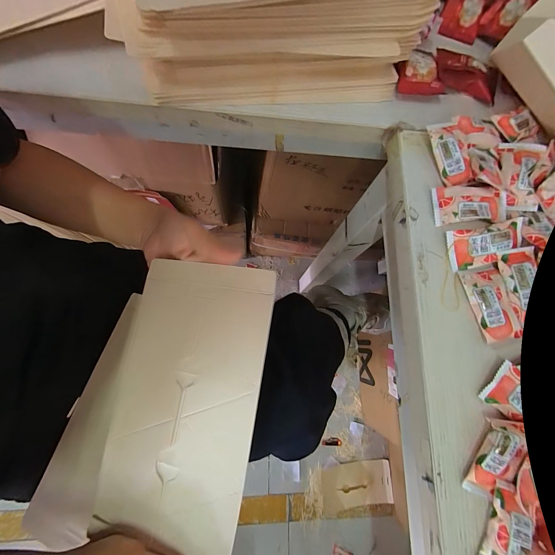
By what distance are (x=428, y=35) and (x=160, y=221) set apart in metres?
0.371

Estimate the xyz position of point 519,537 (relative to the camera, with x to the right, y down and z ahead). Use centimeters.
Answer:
(18.1, 19.4, 19.6)

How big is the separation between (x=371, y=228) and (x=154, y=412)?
34.8cm

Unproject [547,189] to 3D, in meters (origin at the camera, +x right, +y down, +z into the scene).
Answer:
(0.265, -0.087, 0.257)

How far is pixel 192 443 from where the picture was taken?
205mm

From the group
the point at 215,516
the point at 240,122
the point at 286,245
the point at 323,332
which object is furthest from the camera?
the point at 286,245

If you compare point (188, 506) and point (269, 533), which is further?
point (269, 533)

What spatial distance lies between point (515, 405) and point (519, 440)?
1.03 inches

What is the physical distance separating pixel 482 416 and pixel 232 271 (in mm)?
250

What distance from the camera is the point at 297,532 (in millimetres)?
818

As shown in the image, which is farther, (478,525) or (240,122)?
(240,122)

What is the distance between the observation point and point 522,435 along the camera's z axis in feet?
0.687

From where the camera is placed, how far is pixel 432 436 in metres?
0.221

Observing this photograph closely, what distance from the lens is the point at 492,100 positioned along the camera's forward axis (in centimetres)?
30.1

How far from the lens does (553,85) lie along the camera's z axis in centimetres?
23.3

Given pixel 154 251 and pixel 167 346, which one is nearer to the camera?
pixel 167 346

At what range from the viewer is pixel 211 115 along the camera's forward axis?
0.271 metres

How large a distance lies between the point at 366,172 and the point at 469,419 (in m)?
0.429

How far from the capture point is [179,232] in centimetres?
23.5

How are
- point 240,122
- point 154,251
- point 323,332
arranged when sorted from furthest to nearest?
point 323,332 > point 240,122 > point 154,251

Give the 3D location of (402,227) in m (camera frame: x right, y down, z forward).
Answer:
(0.128, -0.051, 0.267)

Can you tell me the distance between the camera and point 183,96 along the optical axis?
0.253 m

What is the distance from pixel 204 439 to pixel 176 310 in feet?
0.350
